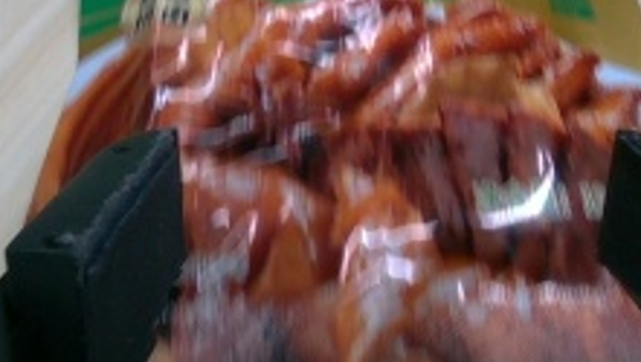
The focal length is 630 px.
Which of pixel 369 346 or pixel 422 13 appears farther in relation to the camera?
pixel 422 13

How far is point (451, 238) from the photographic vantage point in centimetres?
13.2

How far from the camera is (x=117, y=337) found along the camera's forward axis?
0.074 m

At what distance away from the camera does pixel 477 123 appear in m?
0.144

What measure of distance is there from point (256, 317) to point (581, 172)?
0.078 meters

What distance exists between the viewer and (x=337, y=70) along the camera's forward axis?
150 millimetres

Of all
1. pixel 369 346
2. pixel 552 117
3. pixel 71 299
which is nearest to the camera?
pixel 71 299

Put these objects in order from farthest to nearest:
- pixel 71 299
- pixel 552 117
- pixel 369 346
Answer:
1. pixel 552 117
2. pixel 369 346
3. pixel 71 299

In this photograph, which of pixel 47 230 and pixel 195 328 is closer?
pixel 47 230

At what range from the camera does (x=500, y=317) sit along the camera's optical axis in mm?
129

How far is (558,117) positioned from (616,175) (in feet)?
0.189

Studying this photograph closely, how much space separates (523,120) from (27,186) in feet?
0.384

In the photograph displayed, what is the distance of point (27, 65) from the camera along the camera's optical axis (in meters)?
0.163

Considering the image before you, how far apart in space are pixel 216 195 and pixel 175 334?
0.029 meters

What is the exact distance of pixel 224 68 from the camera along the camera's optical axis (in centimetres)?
14.9

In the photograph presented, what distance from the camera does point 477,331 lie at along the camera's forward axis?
128 mm

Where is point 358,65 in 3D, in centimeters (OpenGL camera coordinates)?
(0.9, 2.8, -15.1)

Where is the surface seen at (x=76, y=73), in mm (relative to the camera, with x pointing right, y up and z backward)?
(-61, 27, -157)

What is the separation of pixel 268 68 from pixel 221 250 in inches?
1.82

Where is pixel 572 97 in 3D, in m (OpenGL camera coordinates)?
(0.062, 0.021, -0.151)

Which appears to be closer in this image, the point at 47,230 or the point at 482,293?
the point at 47,230

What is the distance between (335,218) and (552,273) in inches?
1.84

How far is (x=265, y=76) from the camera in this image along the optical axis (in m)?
0.148
